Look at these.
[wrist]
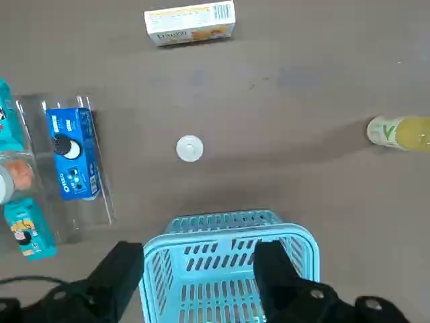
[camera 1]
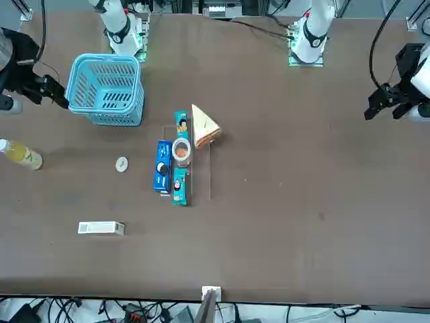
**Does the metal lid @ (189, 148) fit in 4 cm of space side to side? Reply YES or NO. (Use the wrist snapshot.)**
NO

